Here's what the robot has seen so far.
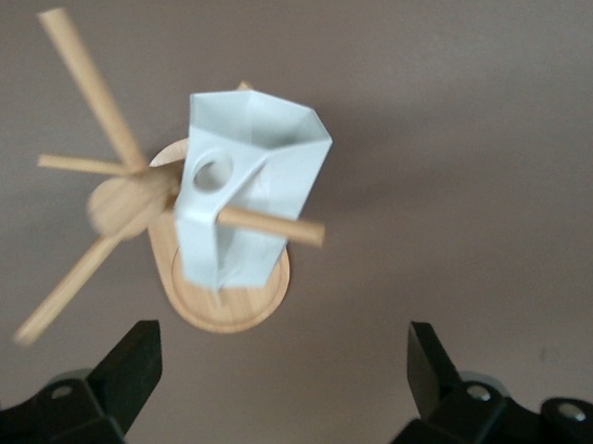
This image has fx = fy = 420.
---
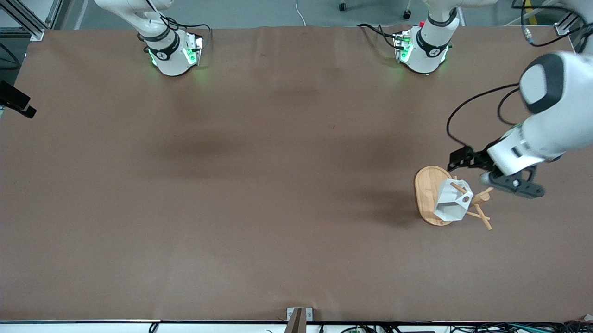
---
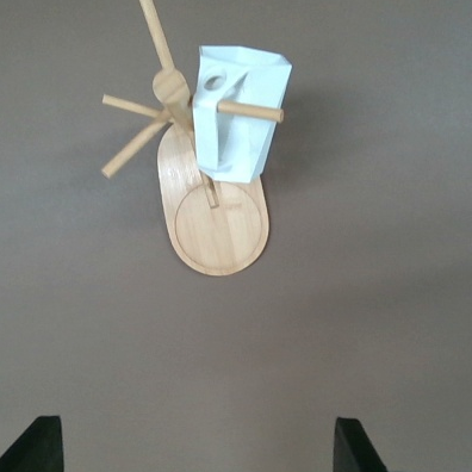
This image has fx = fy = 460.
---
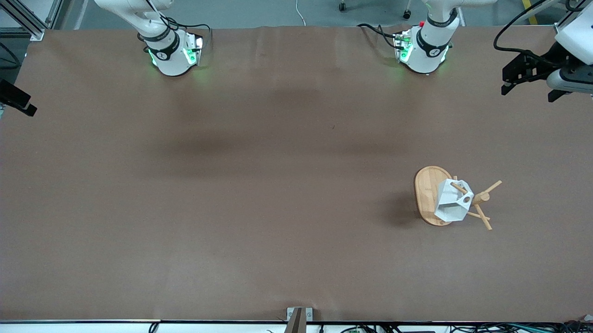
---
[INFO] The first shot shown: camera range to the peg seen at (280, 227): 7.6 inches.
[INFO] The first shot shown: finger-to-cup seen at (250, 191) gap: 2.9 inches.
